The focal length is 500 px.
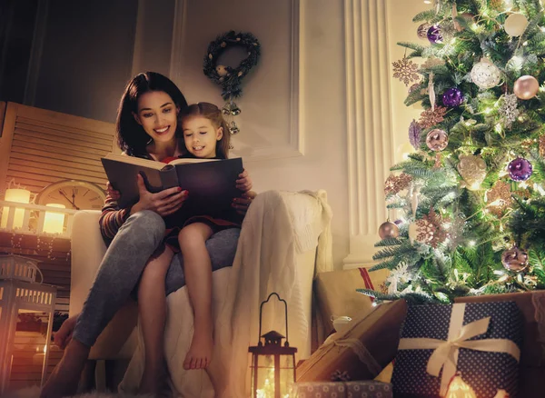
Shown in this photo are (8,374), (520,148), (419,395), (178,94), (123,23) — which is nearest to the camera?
(419,395)

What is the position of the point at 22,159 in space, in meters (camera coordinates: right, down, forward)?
(-1.40, -0.22, 2.78)

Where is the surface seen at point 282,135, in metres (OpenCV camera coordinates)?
(0.05, -0.33, 2.61)

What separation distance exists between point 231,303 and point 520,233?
2.42 ft

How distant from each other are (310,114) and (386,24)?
1.91ft

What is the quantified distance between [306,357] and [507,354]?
0.61 meters

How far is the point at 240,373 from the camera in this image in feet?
4.14

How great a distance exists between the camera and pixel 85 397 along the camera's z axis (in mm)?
1124

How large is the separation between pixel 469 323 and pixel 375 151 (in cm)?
143

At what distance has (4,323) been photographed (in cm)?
147

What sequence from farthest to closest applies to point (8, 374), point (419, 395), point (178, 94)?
point (178, 94) → point (8, 374) → point (419, 395)

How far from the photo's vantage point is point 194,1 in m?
3.07

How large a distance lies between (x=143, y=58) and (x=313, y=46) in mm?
1109

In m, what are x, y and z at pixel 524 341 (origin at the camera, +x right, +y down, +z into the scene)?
(0.50, 0.28, 0.98)

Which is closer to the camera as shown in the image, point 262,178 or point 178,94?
point 178,94

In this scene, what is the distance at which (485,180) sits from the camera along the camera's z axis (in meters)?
1.27

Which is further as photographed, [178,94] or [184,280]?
[178,94]

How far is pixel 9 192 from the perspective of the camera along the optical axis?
101 inches

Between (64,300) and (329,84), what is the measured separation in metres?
1.77

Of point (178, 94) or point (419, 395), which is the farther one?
point (178, 94)

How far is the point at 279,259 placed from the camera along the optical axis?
137 cm

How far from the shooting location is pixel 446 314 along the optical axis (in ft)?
3.46

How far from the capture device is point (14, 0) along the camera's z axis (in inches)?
144
